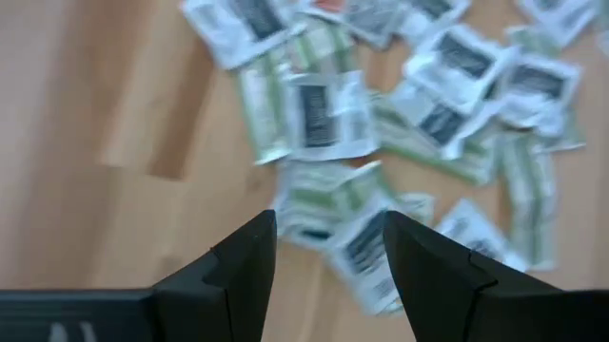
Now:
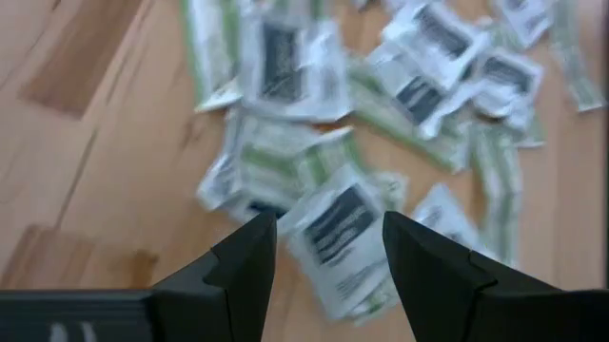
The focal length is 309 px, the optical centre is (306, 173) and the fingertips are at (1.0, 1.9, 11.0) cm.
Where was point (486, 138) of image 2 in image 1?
[515, 148]
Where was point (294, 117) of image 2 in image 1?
[330, 159]
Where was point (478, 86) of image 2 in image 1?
[503, 101]
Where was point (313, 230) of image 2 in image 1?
[351, 248]
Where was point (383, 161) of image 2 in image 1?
[410, 184]
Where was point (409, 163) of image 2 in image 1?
[436, 183]
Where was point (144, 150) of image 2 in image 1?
[222, 199]
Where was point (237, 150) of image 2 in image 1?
[288, 192]
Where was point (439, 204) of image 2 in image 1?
[464, 216]
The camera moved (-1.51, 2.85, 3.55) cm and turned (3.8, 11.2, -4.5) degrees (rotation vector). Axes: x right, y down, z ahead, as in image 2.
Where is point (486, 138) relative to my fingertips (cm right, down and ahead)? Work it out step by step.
In image 1: (515, 148)
Lens distortion: small
Corrected for the turn = (515, 148) rotated by (-3.8, -11.2, 4.5) degrees = (437, 183)
Disparity in x = 437 − 486 = -49 px
Pixels from centre = 437 − 306 = 131 px
Depth = (focal length × move right − pixels from centre × move ahead) / disparity = (309 × (-1.51) − 131 × 3.55) / (-49) = (-466.59 − 465.05) / (-49) = -931.64 / (-49) = 19.0 cm
Right of the camera = (x − centre x) × depth / focal length = (486 − 306) × 19.0 / 309 = 11.1 cm
Down from the camera = (y − centre y) × depth / focal length = (138 − 173) × 19.0 / 309 = -2.2 cm
Offset = (right, down, depth) − fingertips = (11.1, -2.2, 19.0) − (1.0, 1.9, 11.0) = (10.1, -4.1, 8.0) cm
Between the fingers? no
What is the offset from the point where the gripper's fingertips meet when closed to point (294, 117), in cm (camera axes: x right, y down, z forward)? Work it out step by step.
In image 1: (330, 159)
Lens distortion: small
Corrected for the turn = (330, 159) rotated by (-3.8, -11.2, 4.5) degrees = (270, 179)
Disparity in y = 179 − 117 = 62 px
Pixels from centre = 179 − 173 = 6 px
Depth = (focal length × move down − pixels from centre × move ahead) / disparity = (309 × 2.85 − 6 × 3.55) / 62 = (880.65 − 21.3) / 62 = 859.35 / 62 = 13.9 cm
Right of the camera = (x − centre x) × depth / focal length = (294 − 306) × 13.9 / 309 = -0.5 cm
Down from the camera = (y − centre y) × depth / focal length = (117 − 173) × 13.9 / 309 = -2.5 cm
Offset = (right, down, depth) − fingertips = (-0.5, -2.5, 13.9) − (1.0, 1.9, 11.0) = (-1.5, -4.4, 2.9) cm
Between the fingers? no
